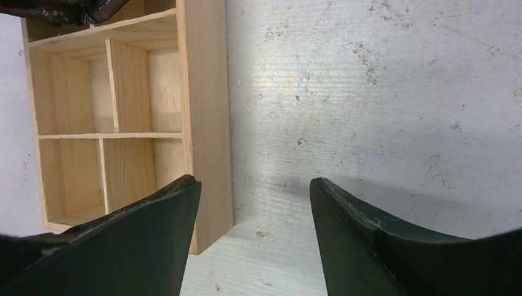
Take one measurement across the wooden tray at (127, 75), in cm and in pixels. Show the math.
Actual span ≈ 16.5 cm
Edges: (35, 132), (229, 124)
Span in the image = √((229 − 35)² + (132 − 124)²) = 194 px
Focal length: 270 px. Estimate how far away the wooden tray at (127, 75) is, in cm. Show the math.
Depth = focal length × actual span ÷ span in the image = 270 × 16.5 ÷ 194 = 23.0 cm
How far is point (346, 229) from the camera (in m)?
0.090
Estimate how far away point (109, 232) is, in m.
0.069
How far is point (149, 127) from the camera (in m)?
0.237
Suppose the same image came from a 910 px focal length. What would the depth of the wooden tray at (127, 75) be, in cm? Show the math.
Depth = focal length × actual span ÷ span in the image = 910 × 16.5 ÷ 194 = 77.4 cm
